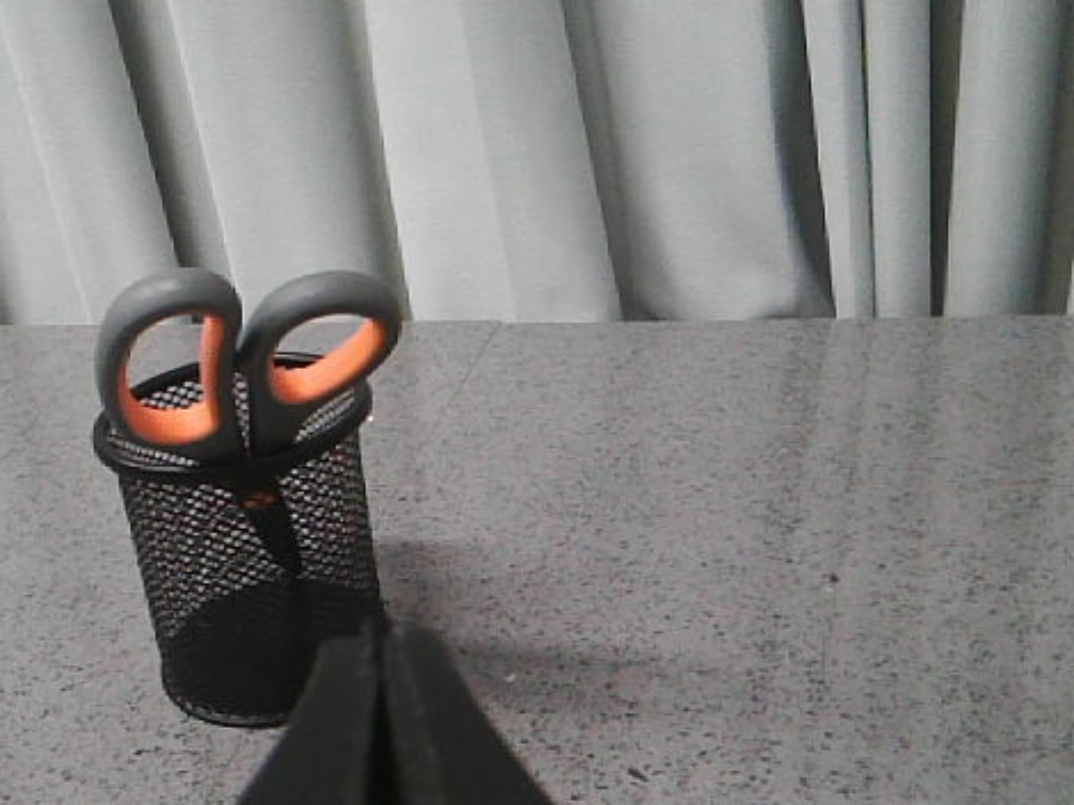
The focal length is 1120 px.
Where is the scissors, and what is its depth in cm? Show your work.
Position in the image: (291, 387)
Endpoints: (96, 364), (373, 368)
Span in the image = sqrt((373 - 96)**2 + (368 - 364)**2) = 277 px
Real span ~ 7.4 cm
Distance from the camera = focal length * real span / span in the image = 1120 * 7.4 / 277 = 29.9 cm
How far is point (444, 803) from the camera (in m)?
0.081
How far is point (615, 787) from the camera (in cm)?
31.8
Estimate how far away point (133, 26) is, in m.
0.695
